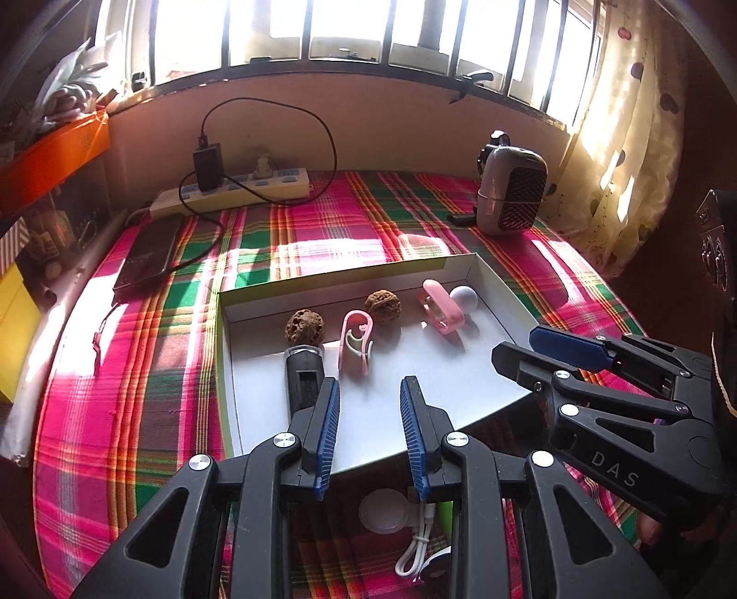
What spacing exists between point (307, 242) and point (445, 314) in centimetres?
17.4

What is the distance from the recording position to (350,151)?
1.546 ft

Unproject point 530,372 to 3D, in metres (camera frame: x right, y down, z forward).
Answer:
(0.077, 0.028, 0.118)

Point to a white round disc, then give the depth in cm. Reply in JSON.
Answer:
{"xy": [384, 511], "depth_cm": 12.5}

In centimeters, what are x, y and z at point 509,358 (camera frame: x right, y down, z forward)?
(7.5, 2.4, 13.7)

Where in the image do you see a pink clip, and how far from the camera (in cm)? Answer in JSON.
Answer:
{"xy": [353, 340], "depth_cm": 20.5}

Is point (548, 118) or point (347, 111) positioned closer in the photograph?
point (347, 111)

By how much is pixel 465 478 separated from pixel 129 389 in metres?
0.241

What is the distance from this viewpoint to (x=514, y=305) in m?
0.230

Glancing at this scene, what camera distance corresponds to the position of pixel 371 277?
24.1 cm

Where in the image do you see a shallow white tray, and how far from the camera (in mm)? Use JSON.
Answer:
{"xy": [465, 368], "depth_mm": 214}

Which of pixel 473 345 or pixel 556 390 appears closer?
pixel 556 390

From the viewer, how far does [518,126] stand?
47.9cm

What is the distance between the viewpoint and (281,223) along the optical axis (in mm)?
333

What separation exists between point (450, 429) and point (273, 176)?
428 mm

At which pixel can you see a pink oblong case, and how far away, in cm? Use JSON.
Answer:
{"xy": [439, 308], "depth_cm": 22.5}

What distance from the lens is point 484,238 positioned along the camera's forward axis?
1.207 feet

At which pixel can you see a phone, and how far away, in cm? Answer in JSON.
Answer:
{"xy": [147, 256], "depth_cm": 25.4}

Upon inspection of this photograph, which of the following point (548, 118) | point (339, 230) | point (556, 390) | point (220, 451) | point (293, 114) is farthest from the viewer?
point (548, 118)

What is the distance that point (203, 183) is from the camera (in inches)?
13.41

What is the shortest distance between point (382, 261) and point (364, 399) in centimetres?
15.8

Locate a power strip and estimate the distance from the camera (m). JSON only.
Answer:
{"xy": [239, 191], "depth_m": 0.351}

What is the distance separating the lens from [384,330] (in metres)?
0.232
